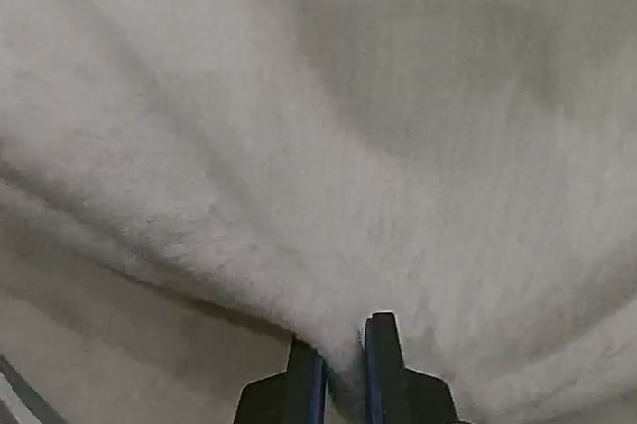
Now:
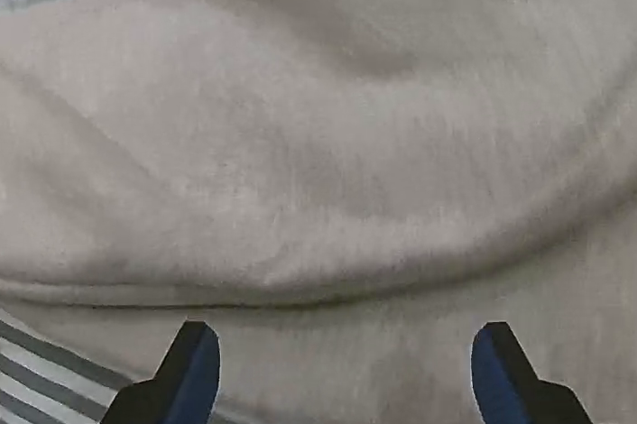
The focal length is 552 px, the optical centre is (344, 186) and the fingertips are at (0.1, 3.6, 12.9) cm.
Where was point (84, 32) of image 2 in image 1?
out of view
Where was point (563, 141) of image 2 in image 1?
[535, 321]
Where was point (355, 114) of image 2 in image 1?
[321, 172]
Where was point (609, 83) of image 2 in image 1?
[615, 274]
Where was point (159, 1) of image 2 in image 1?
out of view
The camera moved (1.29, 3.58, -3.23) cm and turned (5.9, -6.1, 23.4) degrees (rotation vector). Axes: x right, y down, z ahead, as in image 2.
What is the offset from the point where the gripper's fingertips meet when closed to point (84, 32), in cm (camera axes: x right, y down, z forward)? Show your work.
Match in image 1: out of view, so can't triangulate
Estimated depth ≈ 23.9 cm
Right of the camera ≈ -12.6 cm
Down from the camera ≈ -7.5 cm
Offset = (right, down, depth) − fingertips = (-12.6, -7.5, 23.9) − (0.1, 3.6, 12.9) = (-12.7, -11.1, 11.0) cm
Is that point where the fingertips would close? no
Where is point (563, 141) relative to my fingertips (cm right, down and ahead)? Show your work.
Match in image 1: (535, 321)
Lens distortion: significant, but it mostly cancels in the depth
With the camera's turn undone = (535, 321) rotated by (-5.9, 6.1, -23.4) degrees = (661, 283)
Parallax in y = 283 − 141 = 142 px
Pixels from centre = 283 − 186 = 97 px
Depth = (focal length × move down − pixels from centre × move ahead) / parallax = (552 × 3.58 − 97 × (-3.23)) / 142 = (1976.16 − (-313.31)) / 142 = 2289.47 / 142 = 16.1 cm
Right of the camera ≈ 6.8 cm
Down from the camera ≈ -1.4 cm
Offset = (right, down, depth) − fingertips = (6.8, -1.4, 16.1) − (0.1, 3.6, 12.9) = (6.7, -5.0, 3.2) cm
Is that point where the fingertips would close? no
